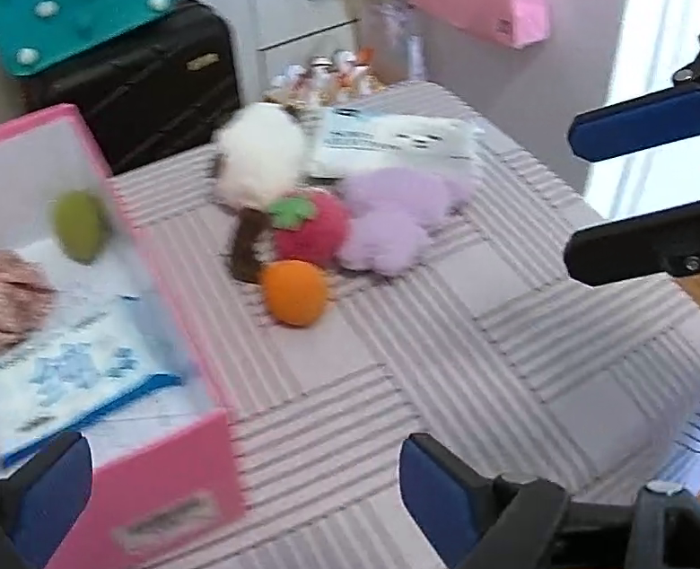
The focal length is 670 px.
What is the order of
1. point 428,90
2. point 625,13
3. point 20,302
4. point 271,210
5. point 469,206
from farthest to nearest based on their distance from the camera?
1. point 625,13
2. point 428,90
3. point 469,206
4. point 271,210
5. point 20,302

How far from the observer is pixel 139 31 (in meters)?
0.991

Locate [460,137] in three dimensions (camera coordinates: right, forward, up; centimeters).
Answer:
(9.5, 54.8, 12.2)

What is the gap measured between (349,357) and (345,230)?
0.087 m

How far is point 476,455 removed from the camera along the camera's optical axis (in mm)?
372

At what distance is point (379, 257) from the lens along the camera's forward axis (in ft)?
1.446

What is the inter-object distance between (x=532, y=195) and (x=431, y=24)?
934 mm

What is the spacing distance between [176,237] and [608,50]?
79.1cm

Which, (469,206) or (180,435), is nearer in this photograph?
(180,435)

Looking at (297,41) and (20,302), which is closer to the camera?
(20,302)

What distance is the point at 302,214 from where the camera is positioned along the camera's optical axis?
43.4cm

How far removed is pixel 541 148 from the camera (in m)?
1.214

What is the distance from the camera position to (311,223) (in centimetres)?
43.3

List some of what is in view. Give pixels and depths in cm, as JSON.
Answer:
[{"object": "striped table", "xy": [460, 382], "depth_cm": 40.6}, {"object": "orange ball", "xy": [294, 293], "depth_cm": 41.6}, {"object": "tissue pack", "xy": [74, 378], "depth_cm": 38.1}, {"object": "pink box", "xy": [164, 481], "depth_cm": 27.0}, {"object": "white plush", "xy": [263, 158], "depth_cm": 46.9}, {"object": "red strawberry toy", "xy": [312, 230], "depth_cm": 43.5}]

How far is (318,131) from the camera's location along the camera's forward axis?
548 millimetres

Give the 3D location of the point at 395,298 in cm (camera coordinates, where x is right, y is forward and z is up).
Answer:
(3.1, 45.2, -0.9)

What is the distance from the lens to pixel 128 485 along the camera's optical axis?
0.258m

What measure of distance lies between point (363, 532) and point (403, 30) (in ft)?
4.016
